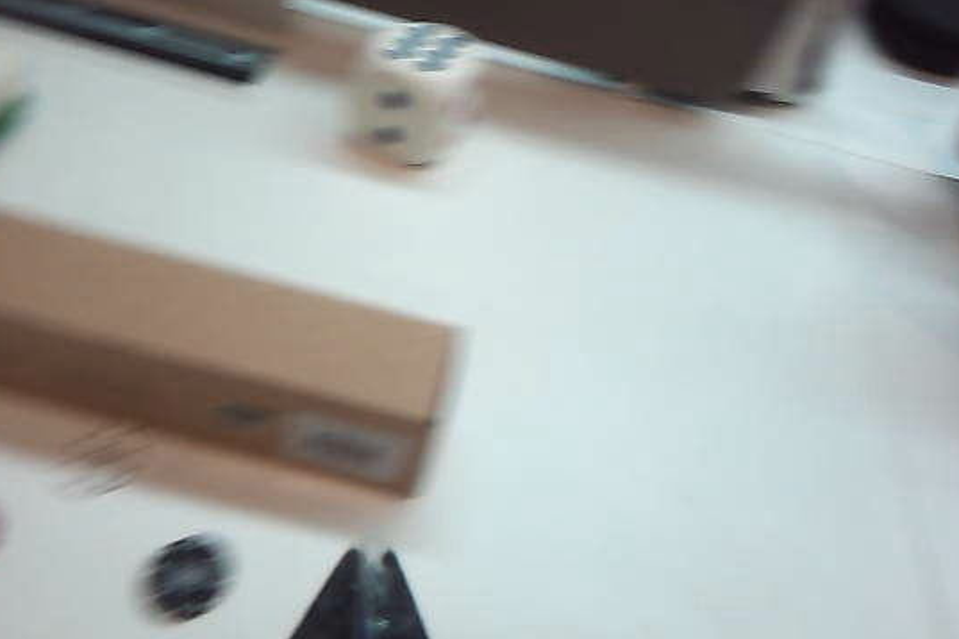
(1) How far left or right should I steer the arm to line up with the box at (166, 338)?
Solution: left by 133 mm
